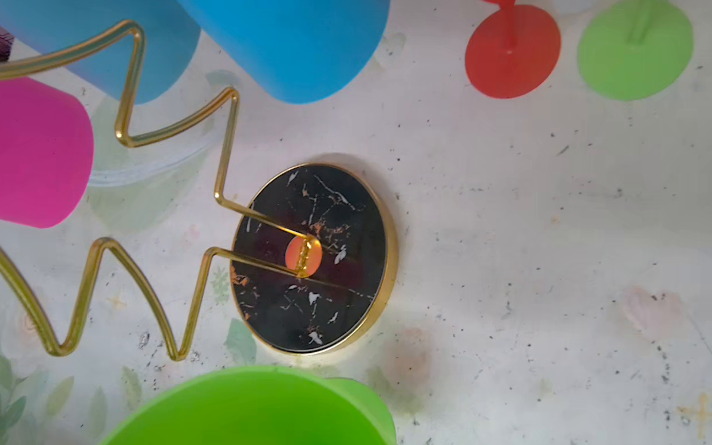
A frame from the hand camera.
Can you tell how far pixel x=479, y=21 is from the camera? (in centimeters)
Close to 33.9 cm.
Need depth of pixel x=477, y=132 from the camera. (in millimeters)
That's 314 mm.
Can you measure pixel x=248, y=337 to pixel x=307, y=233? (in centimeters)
Straight line: 11.1 cm.
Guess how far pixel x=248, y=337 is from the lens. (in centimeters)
Close to 36.5 cm.
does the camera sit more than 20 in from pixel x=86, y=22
No.
